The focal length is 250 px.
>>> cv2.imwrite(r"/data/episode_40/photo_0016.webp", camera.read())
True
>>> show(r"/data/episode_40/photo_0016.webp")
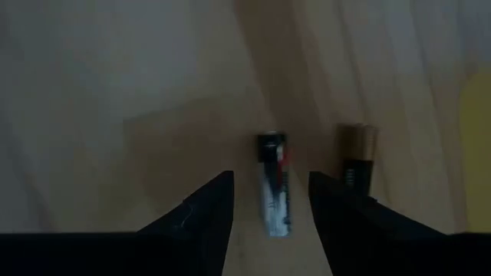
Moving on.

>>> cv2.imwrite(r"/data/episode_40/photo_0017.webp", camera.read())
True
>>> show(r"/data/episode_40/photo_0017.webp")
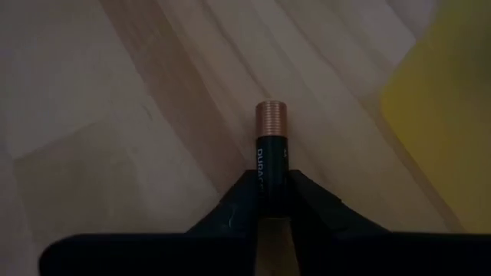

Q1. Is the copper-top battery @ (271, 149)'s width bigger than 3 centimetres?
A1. No

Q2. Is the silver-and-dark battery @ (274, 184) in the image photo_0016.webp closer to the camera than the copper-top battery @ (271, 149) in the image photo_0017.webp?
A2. No

